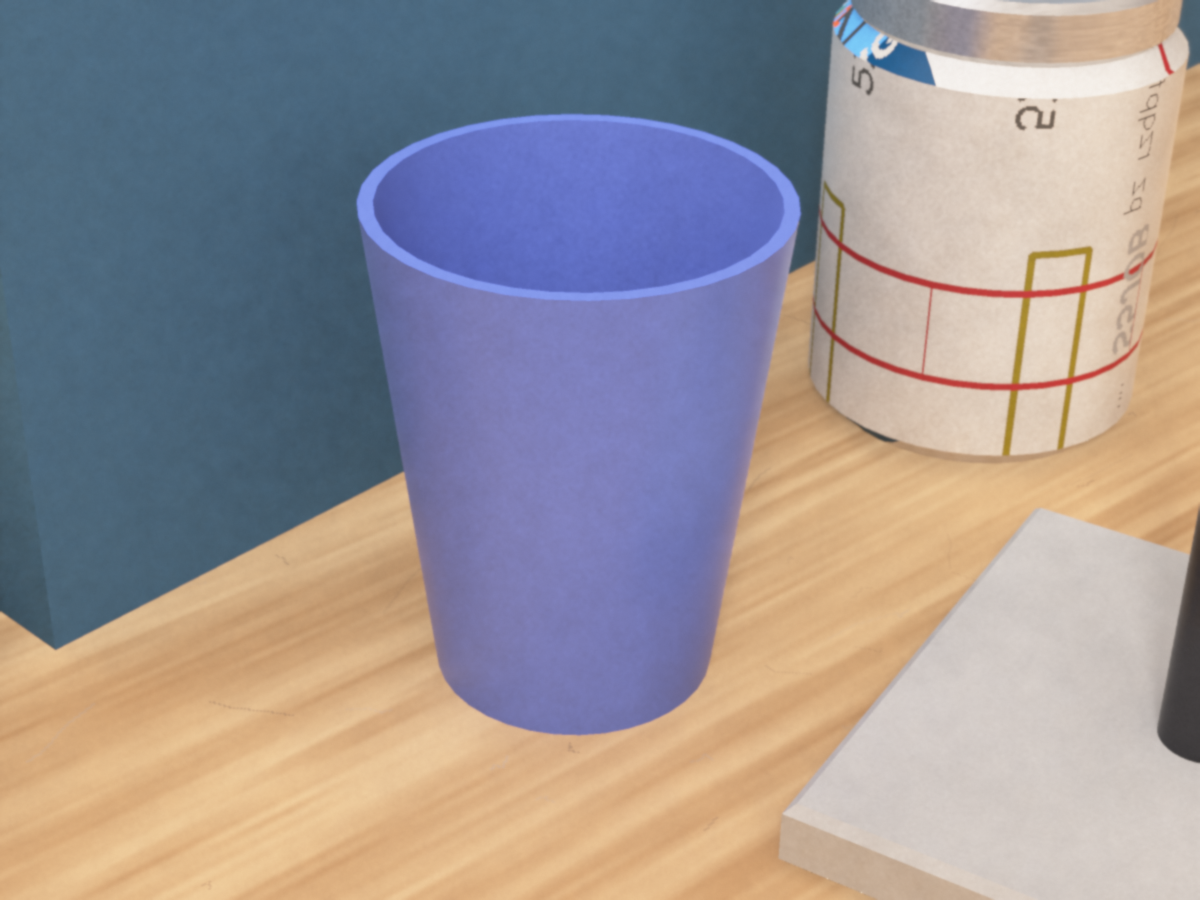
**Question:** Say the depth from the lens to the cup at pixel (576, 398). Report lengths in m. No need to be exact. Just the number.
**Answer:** 0.39

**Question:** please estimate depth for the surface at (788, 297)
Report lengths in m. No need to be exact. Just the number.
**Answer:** 0.61

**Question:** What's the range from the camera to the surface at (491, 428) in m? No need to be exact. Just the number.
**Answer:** 0.39

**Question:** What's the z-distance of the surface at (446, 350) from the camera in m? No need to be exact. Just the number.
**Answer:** 0.39

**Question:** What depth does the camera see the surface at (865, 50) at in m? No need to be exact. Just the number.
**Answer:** 0.50

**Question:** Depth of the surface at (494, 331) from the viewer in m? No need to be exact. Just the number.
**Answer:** 0.38

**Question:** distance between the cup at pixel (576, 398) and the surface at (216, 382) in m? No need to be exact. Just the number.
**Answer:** 0.11

